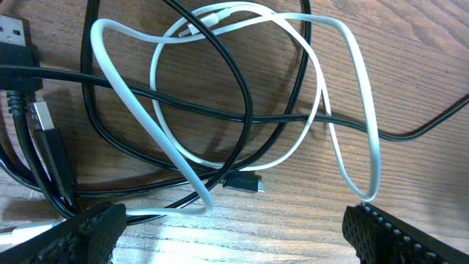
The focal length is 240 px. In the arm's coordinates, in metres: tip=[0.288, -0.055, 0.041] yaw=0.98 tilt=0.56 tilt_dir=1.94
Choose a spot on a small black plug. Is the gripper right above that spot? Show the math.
Small black plug: at (242, 182)
Going straight down, the gripper lands at: (213, 195)
Gap right in the image ~ 0.020 m
Gap up in the image ~ 0.004 m
Image right, in the arm's axes = (cos(yaw), sin(yaw)) = (cos(0.98), sin(0.98)) = (0.557, 0.830)
Image up, in the arm's axes = (-sin(yaw), cos(yaw)) = (-0.830, 0.557)
Move = gap right * image right + gap up * image up = 0.020 * (0.557, 0.830) + 0.004 * (-0.830, 0.557) = (0.008, 0.019) m
Target = tip + move = (0.288, -0.055) + (0.008, 0.019) = (0.296, -0.036) m
Length of the move = sqrt(0.008**2 + 0.019**2) = 0.021 m
Lined up (within 0.02 m)? 0.021 >= 0.02, so no
